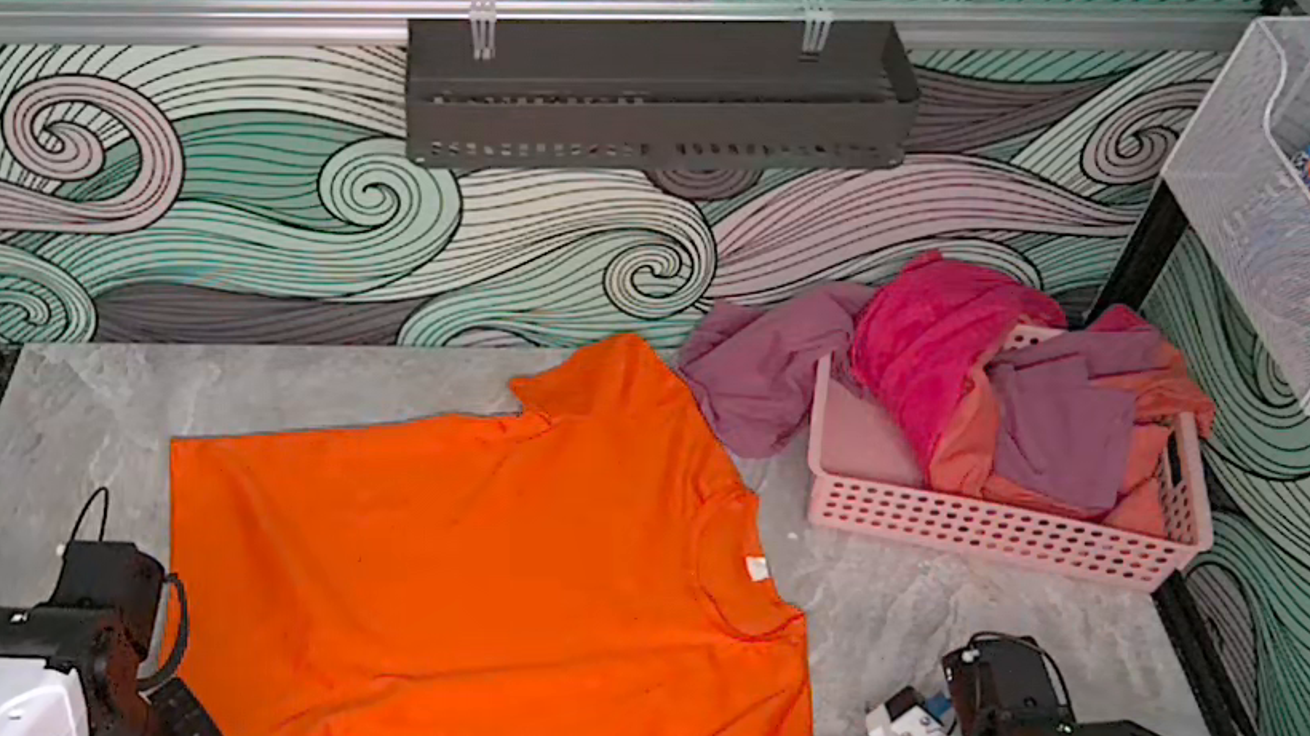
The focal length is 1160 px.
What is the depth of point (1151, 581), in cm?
103.0
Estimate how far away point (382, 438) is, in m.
1.165
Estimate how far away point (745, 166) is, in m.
1.114
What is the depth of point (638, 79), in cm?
96.2
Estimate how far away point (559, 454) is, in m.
1.142
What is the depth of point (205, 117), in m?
1.057
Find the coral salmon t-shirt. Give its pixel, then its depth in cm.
(1165, 401), 108.7 cm
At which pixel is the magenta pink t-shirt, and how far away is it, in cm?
(927, 334), 108.9 cm
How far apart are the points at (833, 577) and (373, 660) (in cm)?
42.4
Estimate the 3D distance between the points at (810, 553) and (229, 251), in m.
0.648
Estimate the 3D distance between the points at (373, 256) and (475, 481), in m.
0.259
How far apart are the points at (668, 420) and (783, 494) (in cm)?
13.4
